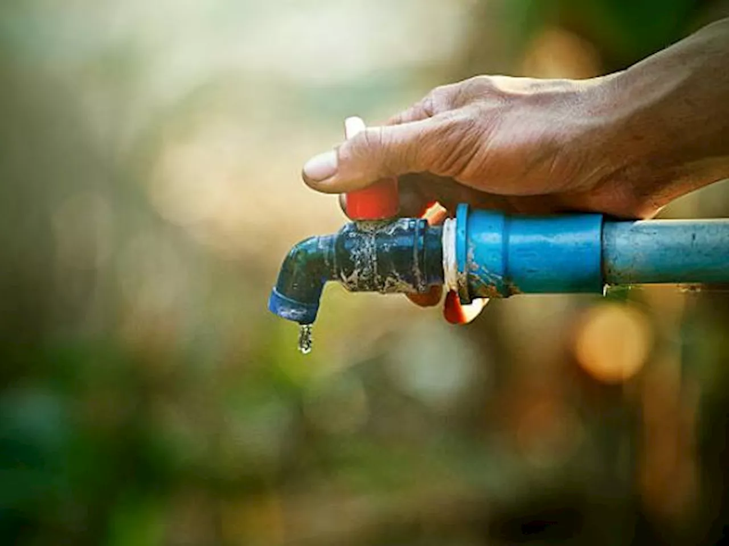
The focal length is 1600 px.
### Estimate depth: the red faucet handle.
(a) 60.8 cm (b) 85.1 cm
(a) 60.8 cm

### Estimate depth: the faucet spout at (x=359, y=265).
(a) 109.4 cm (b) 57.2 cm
(b) 57.2 cm

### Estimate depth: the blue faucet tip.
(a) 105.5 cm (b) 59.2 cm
(b) 59.2 cm

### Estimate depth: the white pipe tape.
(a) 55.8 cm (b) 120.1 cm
(a) 55.8 cm

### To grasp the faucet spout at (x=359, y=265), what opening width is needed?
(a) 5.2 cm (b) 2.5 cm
(b) 2.5 cm

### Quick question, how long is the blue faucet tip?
1.9 cm

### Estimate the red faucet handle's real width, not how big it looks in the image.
2.1 cm

